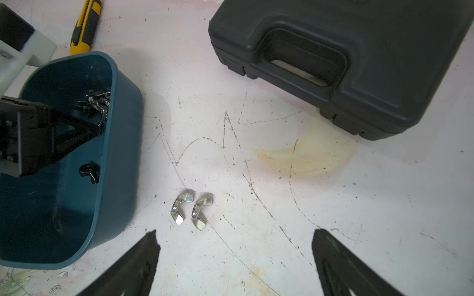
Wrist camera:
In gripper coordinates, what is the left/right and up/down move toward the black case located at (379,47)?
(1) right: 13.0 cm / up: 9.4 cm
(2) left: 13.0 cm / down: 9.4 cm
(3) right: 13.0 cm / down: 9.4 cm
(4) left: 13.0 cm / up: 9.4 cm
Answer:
1
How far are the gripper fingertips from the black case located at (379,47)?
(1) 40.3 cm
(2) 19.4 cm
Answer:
2
